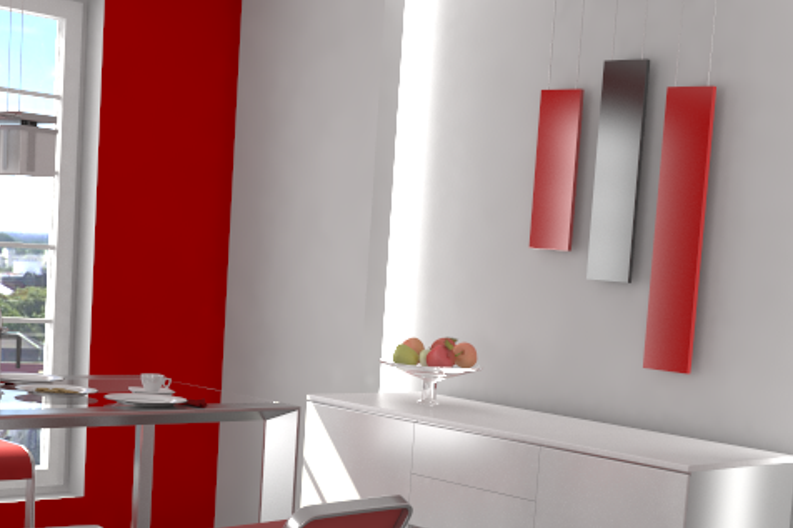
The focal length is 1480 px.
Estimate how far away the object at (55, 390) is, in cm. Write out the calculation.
Edge pixels: (12, 390), (95, 389)
Actual span: about 22.4 cm
Apparent span = sqrt((95 - 12)^2 + (390 - 389)^2) = 83 px
Depth = focal length * actual span / apparent span = 1480 * 22.4 / 83 = 399.4 cm
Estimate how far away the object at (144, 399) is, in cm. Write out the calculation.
Edge pixels: (103, 396), (187, 400)
Actual span: about 22.3 cm
Apparent span = sqrt((187 - 103)^2 + (400 - 396)^2) = 84 px
Depth = focal length * actual span / apparent span = 1480 * 22.3 / 84 = 392.9 cm
